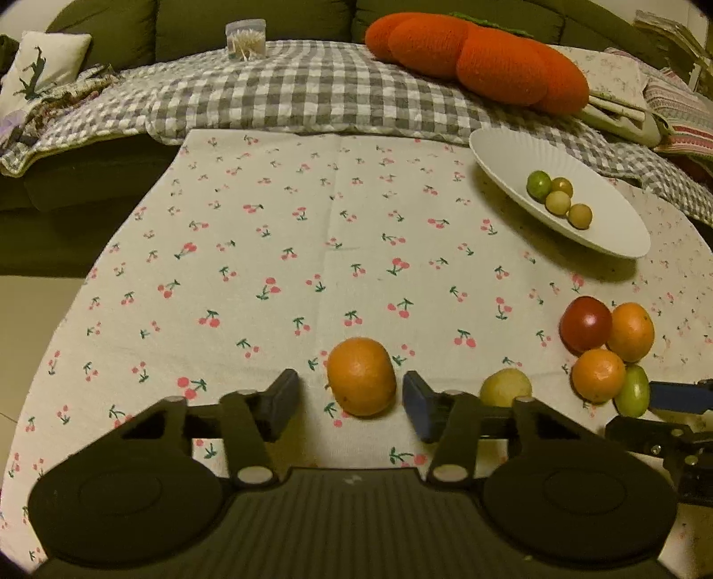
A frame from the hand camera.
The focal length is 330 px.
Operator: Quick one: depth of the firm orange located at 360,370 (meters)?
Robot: Somewhere near 0.138m.
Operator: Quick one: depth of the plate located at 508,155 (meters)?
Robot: Somewhere near 0.306m.
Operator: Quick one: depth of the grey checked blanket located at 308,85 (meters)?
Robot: Somewhere near 0.337m.
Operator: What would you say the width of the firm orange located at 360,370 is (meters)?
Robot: It measures about 0.028m.
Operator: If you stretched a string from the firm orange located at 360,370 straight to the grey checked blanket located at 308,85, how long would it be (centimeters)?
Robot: About 35.4cm.
